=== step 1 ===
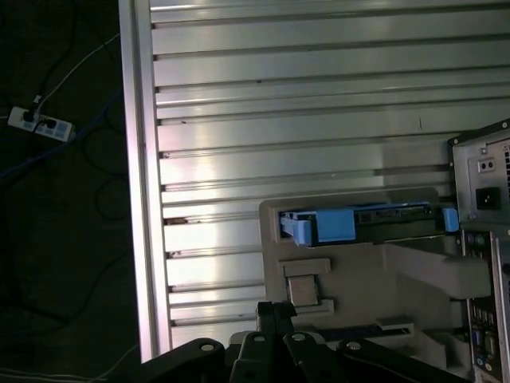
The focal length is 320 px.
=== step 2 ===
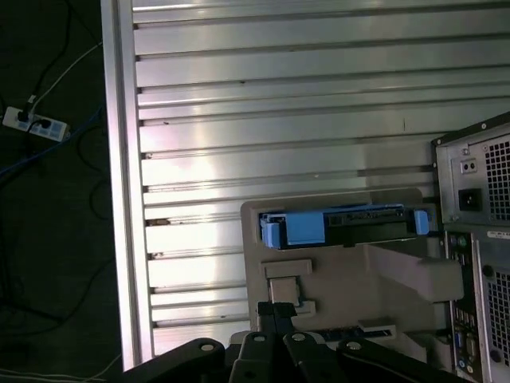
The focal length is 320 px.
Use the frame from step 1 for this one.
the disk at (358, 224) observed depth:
9 inches
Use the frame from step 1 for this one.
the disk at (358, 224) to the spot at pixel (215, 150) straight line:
8 inches
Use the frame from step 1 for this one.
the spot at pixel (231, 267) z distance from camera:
15 inches
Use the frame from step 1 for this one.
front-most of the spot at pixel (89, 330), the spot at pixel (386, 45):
The spot at pixel (386, 45)
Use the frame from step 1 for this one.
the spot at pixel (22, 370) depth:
46 inches
